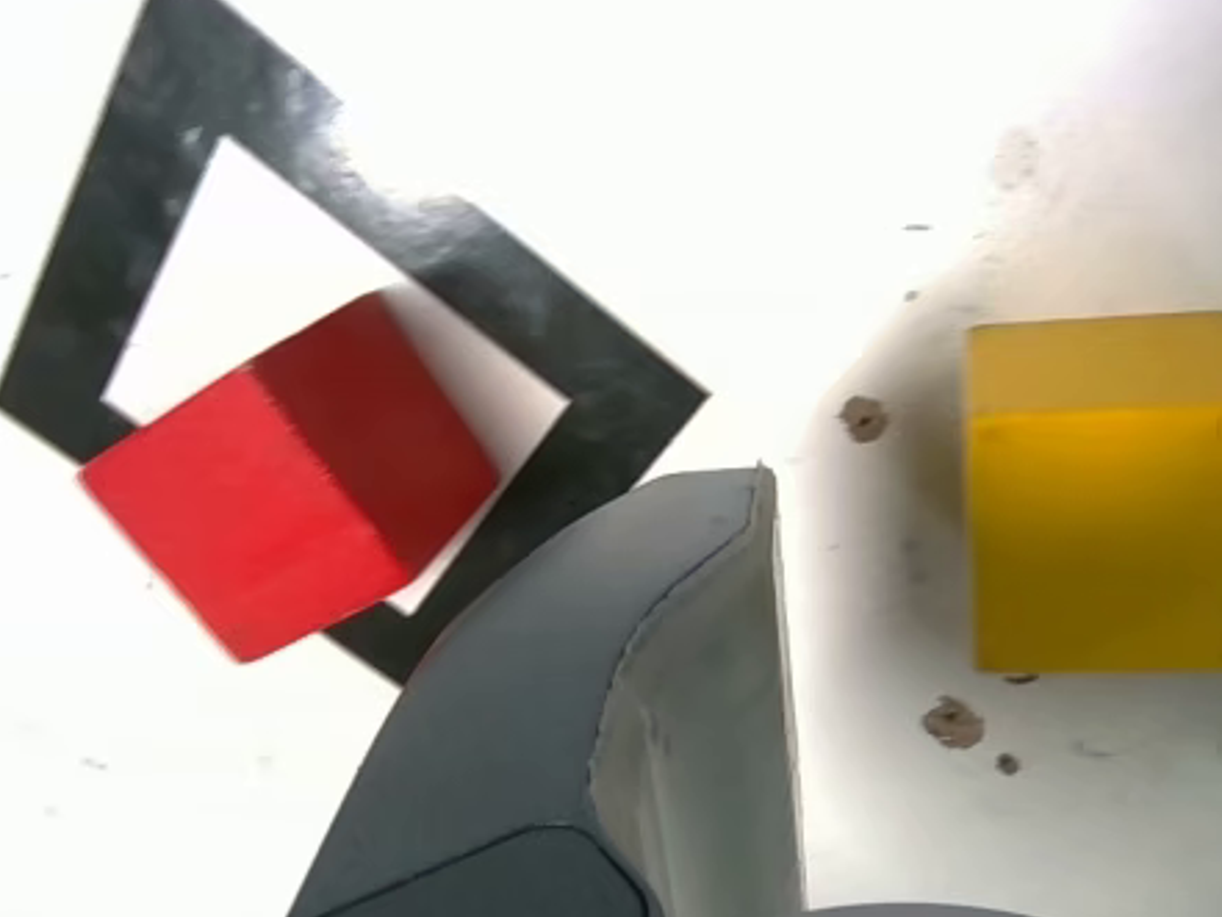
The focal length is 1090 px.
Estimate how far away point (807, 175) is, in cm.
16.5
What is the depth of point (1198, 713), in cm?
20.3
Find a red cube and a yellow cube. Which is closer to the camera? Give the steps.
Red cube: at (303, 488), depth: about 16.0 cm
Yellow cube: at (1134, 433), depth: about 13.6 cm
Depths: 13.6 < 16.0
Closer: yellow cube
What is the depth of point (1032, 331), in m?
0.17
